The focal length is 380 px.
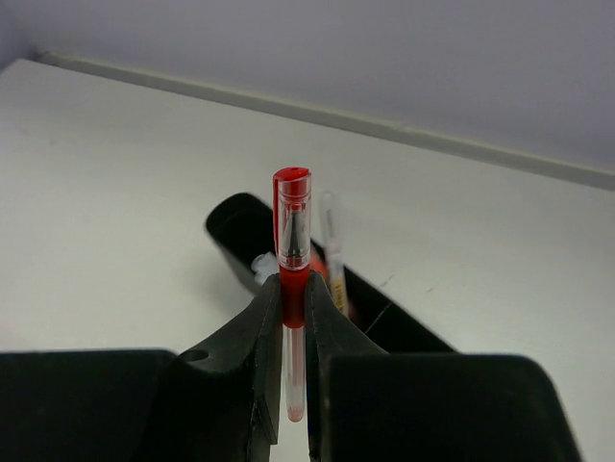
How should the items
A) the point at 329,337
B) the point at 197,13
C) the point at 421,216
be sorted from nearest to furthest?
the point at 329,337, the point at 421,216, the point at 197,13

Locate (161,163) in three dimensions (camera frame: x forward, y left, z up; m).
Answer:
(0.472, 0.184, 0.088)

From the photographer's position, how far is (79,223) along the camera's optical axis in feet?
1.404

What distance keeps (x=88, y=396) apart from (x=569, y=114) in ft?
1.696

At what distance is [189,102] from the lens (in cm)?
53.3

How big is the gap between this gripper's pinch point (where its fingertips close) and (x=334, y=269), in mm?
125

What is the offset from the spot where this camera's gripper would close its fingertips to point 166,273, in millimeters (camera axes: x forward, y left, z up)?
(241, 141, -22)

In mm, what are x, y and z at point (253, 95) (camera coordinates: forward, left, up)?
(555, 82, 202)

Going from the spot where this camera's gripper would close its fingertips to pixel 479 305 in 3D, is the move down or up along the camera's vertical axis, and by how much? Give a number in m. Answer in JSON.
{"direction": "down", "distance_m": 0.048}

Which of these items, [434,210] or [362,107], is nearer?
[434,210]

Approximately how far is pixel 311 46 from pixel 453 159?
220mm

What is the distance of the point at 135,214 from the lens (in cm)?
43.1

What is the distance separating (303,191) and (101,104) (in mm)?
549

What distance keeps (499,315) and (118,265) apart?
15.05 inches

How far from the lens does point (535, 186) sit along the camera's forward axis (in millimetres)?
426

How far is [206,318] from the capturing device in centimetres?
36.3

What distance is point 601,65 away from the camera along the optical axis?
14.54 inches

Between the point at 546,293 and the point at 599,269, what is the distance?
0.210ft

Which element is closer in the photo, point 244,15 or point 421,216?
point 421,216

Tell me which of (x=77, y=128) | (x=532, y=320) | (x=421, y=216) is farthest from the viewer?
(x=77, y=128)

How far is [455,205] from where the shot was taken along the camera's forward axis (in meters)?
0.417

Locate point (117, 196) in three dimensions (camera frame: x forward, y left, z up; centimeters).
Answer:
(44.6, 22.6, 4.4)

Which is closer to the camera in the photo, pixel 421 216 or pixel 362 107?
pixel 421 216

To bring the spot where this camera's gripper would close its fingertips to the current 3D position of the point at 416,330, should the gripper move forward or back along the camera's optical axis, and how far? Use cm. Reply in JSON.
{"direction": "forward", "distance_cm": 10.5}

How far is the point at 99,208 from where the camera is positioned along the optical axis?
1.436 feet

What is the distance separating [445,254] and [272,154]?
0.772 feet

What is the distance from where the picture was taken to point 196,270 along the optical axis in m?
0.390
